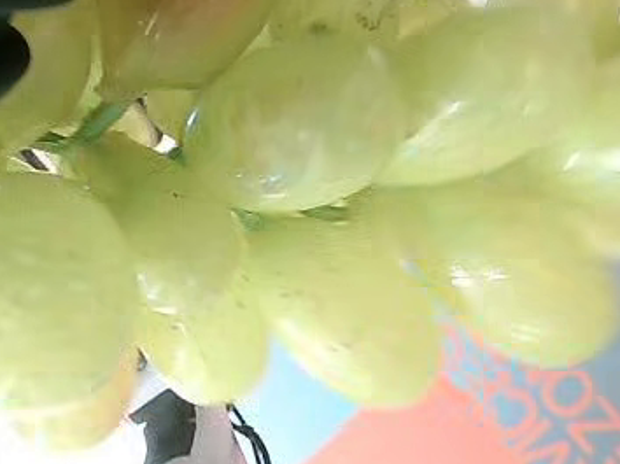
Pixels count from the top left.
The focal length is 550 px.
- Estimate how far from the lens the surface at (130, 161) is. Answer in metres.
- about 0.084 m
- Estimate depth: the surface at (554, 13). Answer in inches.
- about 2.8 in
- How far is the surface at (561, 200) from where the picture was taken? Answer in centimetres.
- about 9.0 cm
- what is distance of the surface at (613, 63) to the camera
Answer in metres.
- about 0.081 m
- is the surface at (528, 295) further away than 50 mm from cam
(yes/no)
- yes
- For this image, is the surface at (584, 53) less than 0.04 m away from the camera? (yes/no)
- no
